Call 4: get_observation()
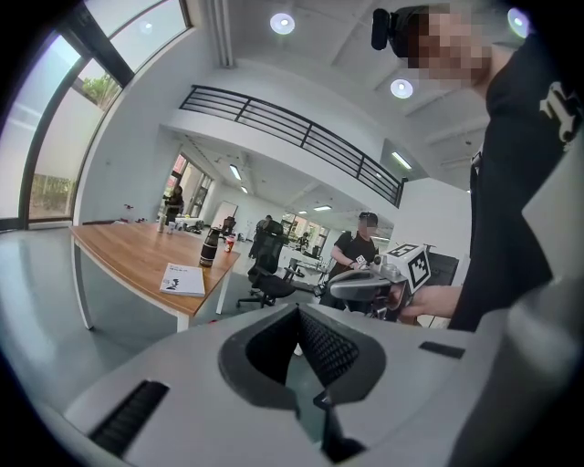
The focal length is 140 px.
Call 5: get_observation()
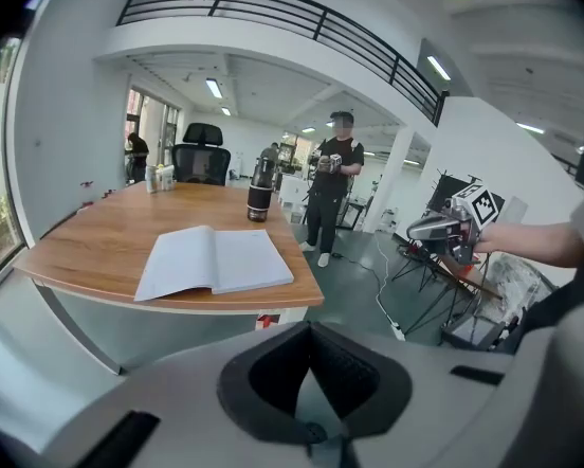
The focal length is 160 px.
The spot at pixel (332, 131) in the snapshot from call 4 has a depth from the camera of 2.91 m.
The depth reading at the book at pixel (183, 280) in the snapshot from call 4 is 0.52 m.
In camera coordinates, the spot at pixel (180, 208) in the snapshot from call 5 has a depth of 0.64 m.
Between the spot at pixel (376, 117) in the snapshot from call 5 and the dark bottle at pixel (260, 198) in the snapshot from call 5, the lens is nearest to the dark bottle at pixel (260, 198) in the snapshot from call 5.
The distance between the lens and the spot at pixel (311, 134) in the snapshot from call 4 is 2.75 m.
